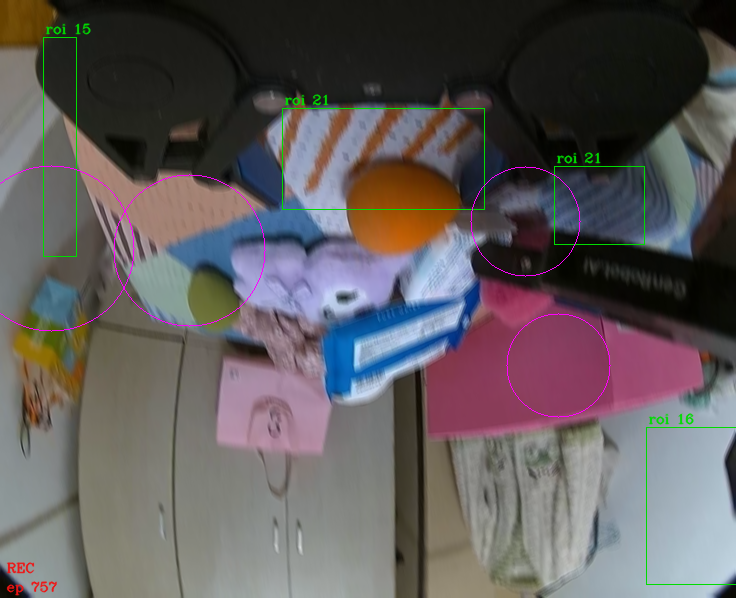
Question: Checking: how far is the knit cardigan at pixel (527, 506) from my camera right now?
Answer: 827 millimeters

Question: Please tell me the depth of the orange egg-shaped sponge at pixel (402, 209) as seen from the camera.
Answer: 138 millimeters

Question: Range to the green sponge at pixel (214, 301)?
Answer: 229 millimeters

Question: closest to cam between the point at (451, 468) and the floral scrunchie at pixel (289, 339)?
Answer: The floral scrunchie at pixel (289, 339)

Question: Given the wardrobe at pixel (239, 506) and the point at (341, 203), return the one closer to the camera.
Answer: The point at (341, 203)

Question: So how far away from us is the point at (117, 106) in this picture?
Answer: 47 millimeters

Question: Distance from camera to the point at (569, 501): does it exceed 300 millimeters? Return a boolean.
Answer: True

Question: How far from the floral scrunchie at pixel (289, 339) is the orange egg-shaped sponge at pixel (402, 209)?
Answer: 164 millimeters

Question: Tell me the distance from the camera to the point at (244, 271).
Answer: 193 millimeters

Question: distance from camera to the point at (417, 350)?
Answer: 253 millimeters

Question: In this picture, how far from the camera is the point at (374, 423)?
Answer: 1045 millimeters

